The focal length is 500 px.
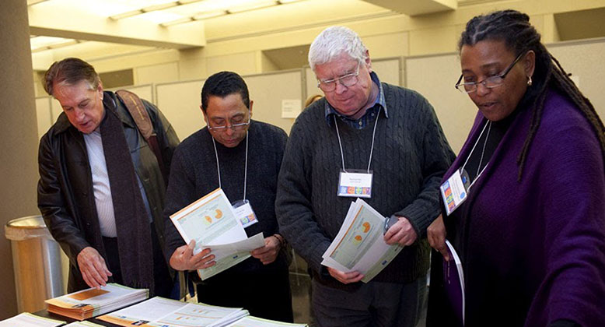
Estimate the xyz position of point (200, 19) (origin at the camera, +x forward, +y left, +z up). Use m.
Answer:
(8.07, 1.65, 2.32)

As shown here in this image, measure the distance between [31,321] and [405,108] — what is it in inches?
49.7

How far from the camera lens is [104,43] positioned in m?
10.5

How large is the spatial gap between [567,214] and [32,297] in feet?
8.86

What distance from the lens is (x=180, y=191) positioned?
170 cm

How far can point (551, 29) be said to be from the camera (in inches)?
243

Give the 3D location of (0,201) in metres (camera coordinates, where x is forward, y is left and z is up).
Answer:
(2.93, 1.77, -0.22)

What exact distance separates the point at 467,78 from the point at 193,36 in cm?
839

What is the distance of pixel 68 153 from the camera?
187cm

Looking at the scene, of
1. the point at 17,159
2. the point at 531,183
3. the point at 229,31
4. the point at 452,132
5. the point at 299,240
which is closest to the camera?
the point at 531,183

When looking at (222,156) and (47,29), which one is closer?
(222,156)

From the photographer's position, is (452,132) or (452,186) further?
(452,132)

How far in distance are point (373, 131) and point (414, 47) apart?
6.03m

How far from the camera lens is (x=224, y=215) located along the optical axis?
1.55 meters

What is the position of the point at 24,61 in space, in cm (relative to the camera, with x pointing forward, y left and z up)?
(308, 171, 62)

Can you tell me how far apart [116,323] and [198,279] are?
0.38m

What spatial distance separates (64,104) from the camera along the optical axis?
176 cm

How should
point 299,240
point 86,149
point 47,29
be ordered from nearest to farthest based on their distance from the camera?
point 299,240
point 86,149
point 47,29

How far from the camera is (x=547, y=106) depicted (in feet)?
3.30

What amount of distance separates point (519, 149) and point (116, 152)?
1.41 metres

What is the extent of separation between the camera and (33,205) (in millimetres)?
3107

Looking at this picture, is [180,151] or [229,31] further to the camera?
[229,31]

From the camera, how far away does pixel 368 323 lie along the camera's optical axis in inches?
59.9
